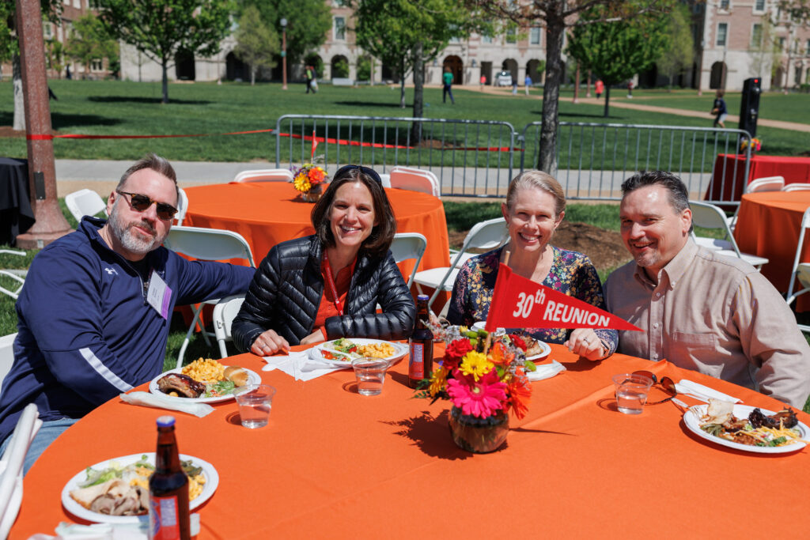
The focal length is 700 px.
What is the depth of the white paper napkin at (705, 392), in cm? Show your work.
Opposite edges: (679, 381), (741, 403)
Physical span ≈ 23.5 cm
Span in the image = √((741 - 679)² + (403 - 381)²) = 66 px
Distance from the camera = focal length × physical span / span in the image = 700 × 23.5 / 66 = 249.2 cm
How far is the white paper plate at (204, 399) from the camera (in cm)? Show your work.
Opposite edges: (148, 383), (261, 383)
Physical span ≈ 37.7 cm
Span in the image = 261 - 148 = 113 px
Distance from the camera = focal length × physical span / span in the image = 700 × 37.7 / 113 = 233.5 cm
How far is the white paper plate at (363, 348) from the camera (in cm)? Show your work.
Opposite edges: (308, 353), (408, 353)
Physical span ≈ 39.8 cm
Span in the image = 408 - 308 = 100 px
Distance from the camera = focal length × physical span / span in the image = 700 × 39.8 / 100 = 278.6 cm
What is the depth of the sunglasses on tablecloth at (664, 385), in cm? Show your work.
Opposite edges: (633, 372), (676, 396)
Physical span ≈ 17.5 cm
Span in the image = √((676 - 633)² + (396 - 372)²) = 49 px
Distance from the camera = focal length × physical span / span in the image = 700 × 17.5 / 49 = 250.0 cm
